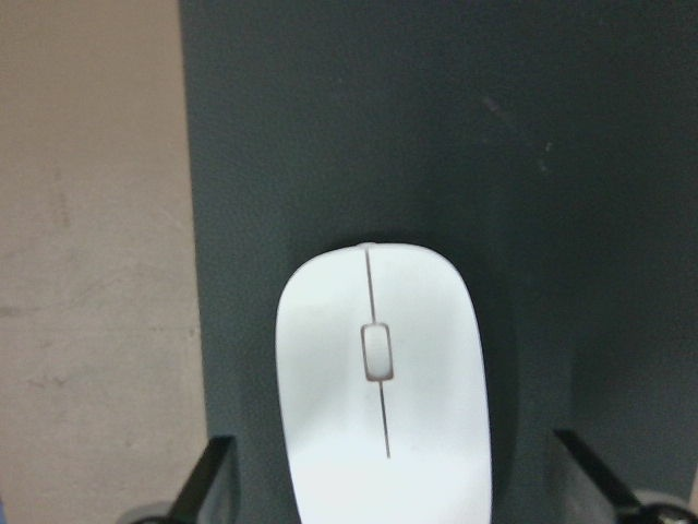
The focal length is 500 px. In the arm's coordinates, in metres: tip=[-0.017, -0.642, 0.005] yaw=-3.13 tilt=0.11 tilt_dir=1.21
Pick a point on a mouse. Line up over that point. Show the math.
Mouse: pixel (382, 371)
Going straight down, the gripper lands at: (389, 448)
Gap right in the image ≈ -0.003 m
Gap up in the image ≈ 0.033 m
Image right, in the arm's axes = (cos(yaw), sin(yaw)) = (cos(-3.13), sin(-3.13)) = (-1.000, -0.012)
Image up, in the arm's axes = (-sin(yaw), cos(yaw)) = (0.012, -1.000)
Move = gap right · image right + gap up · image up = -0.003 · (-1.000, -0.012) + 0.033 · (0.012, -1.000) = (0.003, -0.033) m
Goal = tip + move = (-0.017, -0.642) + (0.003, -0.033) = (-0.014, -0.675) m
Distance to move = √(0.003² + (-0.033)²) = 0.033 m
Lined up already (within 0.02 m)? 0.033 ≥ 0.02, so no
